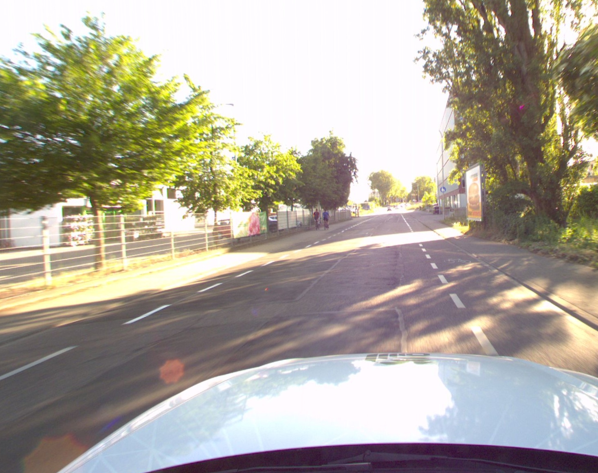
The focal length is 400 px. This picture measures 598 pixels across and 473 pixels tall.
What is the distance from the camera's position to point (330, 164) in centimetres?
5285

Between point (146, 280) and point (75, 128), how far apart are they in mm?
4141

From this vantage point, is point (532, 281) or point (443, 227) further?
point (443, 227)

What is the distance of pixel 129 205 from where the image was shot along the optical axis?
14477 mm

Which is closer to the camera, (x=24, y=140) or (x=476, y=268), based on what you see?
(x=476, y=268)

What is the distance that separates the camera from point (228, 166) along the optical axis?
1934cm

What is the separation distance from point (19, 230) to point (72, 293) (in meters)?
28.0

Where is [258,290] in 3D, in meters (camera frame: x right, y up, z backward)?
(-0.69, -1.04, -8.34)

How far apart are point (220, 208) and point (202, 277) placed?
8445mm

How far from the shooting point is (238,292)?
8.40m

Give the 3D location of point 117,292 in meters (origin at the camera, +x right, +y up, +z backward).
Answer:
(-4.02, -1.23, -10.65)

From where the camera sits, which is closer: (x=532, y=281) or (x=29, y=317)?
(x=532, y=281)

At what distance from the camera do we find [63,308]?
29.8 ft

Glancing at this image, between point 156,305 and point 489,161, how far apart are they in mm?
17238

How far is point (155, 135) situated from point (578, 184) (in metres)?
18.3

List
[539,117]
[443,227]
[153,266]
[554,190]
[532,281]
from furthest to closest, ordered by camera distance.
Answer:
[443,227], [554,190], [539,117], [153,266], [532,281]

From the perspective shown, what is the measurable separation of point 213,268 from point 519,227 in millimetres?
10837

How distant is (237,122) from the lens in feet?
64.6

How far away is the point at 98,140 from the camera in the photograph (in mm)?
10129

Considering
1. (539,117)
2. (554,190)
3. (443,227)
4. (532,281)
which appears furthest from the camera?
(443,227)

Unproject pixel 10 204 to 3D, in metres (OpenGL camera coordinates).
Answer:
(-6.72, 0.85, -11.52)

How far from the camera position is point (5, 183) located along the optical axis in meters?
12.3

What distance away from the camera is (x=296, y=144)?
33.6 metres
